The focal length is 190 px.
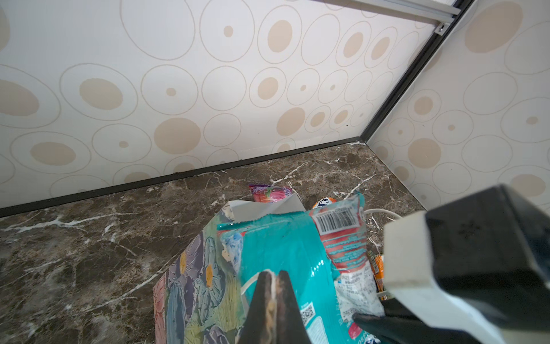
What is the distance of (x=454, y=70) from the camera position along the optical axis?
59.3 centimetres

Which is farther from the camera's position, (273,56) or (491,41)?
(491,41)

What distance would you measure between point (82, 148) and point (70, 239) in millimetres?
170

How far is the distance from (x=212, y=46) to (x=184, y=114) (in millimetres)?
154

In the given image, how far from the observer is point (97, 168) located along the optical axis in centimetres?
43.3

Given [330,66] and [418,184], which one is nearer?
[330,66]

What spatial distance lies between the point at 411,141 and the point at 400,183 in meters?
0.158

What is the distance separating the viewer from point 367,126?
0.856 m

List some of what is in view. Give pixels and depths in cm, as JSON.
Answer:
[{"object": "back wall", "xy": [178, 134], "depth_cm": 46.8}]

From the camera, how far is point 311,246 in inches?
5.41

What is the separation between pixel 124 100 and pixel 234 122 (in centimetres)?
23.7

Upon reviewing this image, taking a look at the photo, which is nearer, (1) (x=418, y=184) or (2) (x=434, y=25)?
(2) (x=434, y=25)

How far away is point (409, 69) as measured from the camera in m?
0.677

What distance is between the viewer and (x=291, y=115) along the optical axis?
598 mm

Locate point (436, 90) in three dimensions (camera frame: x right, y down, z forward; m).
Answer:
(0.547, -0.254, 0.641)

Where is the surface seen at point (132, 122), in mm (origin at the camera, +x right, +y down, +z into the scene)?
(-292, -95, 397)

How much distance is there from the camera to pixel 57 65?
0.287 meters

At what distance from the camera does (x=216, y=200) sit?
1.640 feet
